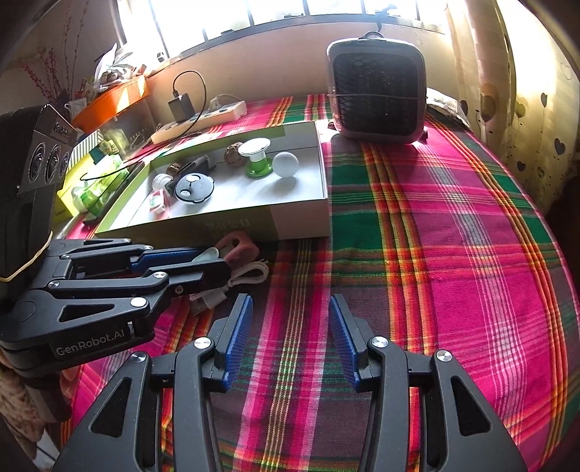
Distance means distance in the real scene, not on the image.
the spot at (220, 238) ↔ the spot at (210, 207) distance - 6 cm
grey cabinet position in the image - Not in view
